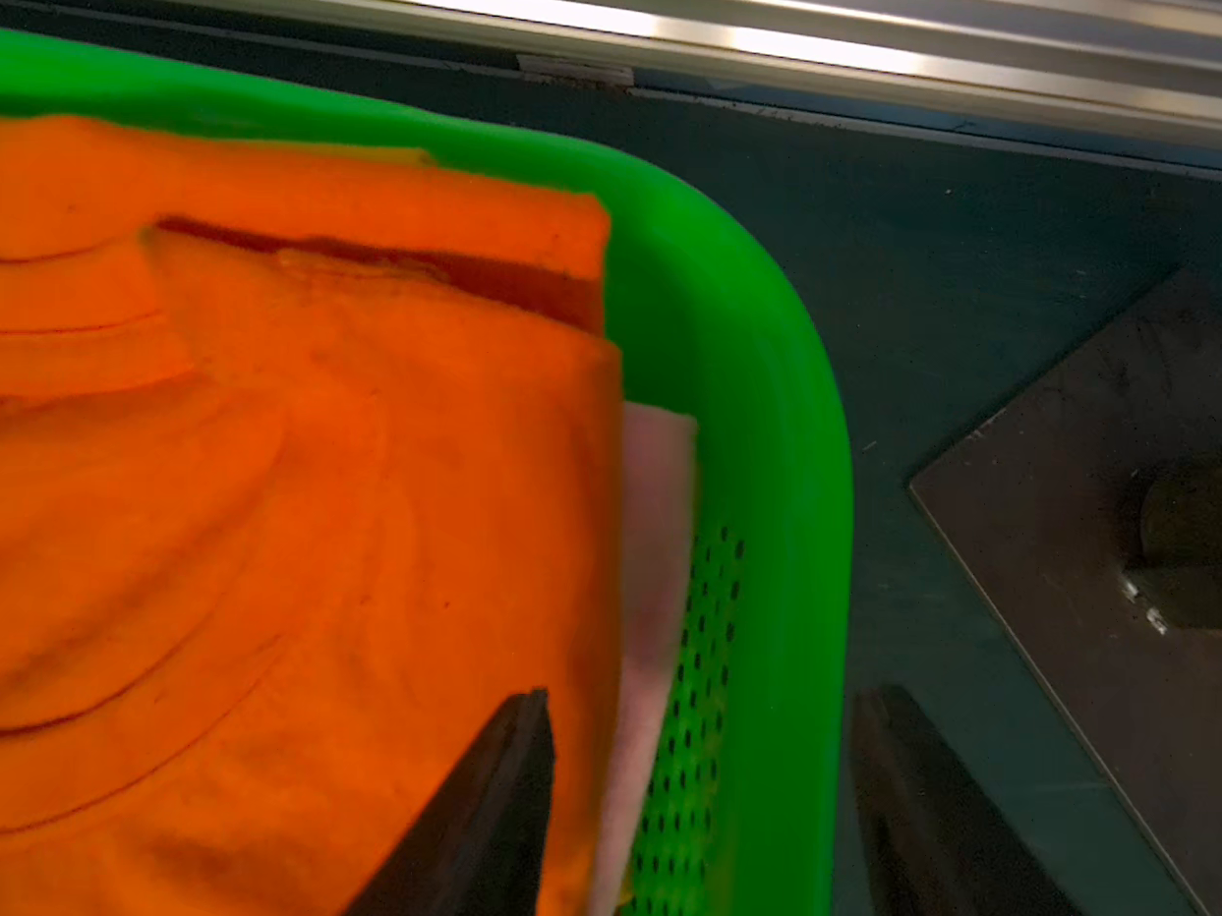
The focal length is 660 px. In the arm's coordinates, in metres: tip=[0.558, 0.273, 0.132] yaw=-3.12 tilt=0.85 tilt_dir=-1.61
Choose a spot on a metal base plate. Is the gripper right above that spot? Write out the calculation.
Metal base plate: at (1174, 572)
Spot straight below the gripper: (674, 712)
Offset right in the image ≈ 0.150 m
Offset up in the image ≈ 0.038 m
Image right, in the arm's axes = (cos(yaw), sin(yaw)) = (cos(-3.12), sin(-3.12)) = (-1.000, -0.022)
Image up, in the arm's axes = (-sin(yaw), cos(yaw)) = (0.022, -1.000)
Move = offset right · image right + offset up · image up = 0.150 · (-1.000, -0.022) + 0.038 · (0.022, -1.000) = (-0.149, -0.041) m
New position = tip + move = (0.558, 0.273) + (-0.149, -0.041) = (0.409, 0.232) m
Length of the move = √((-0.149)² + (-0.041)²) = 0.155 m
Lined up (within 0.02 m)? 0.155 ≥ 0.02, so no
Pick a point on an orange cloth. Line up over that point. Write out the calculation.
Orange cloth: at (153, 518)
Spot straight below the gripper: (674, 712)
Offset right in the image ≈ -0.120 m
Offset up in the image ≈ 0.039 m
Image right, in the arm's axes = (cos(yaw), sin(yaw)) = (cos(-3.12), sin(-3.12)) = (-1.000, -0.022)
Image up, in the arm's axes = (-sin(yaw), cos(yaw)) = (0.022, -1.000)
Move = offset right · image right + offset up · image up = -0.120 · (-1.000, -0.022) + 0.039 · (0.022, -1.000) = (0.121, -0.036) m
New position = tip + move = (0.558, 0.273) + (0.121, -0.036) = (0.679, 0.237) m
Length of the move = √(0.121² + (-0.036)²) = 0.126 m
Lined up already (within 0.02 m)? 0.126 ≥ 0.02, so no
